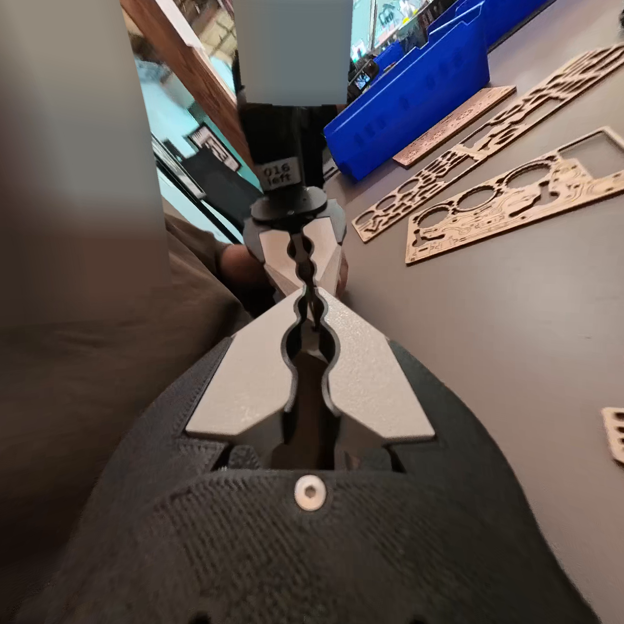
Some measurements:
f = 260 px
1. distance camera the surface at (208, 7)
438.4 cm
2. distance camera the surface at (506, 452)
12.7 cm
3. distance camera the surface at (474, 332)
17.6 cm
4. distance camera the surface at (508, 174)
25.6 cm
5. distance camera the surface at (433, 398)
7.3 cm
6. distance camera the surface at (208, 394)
7.4 cm
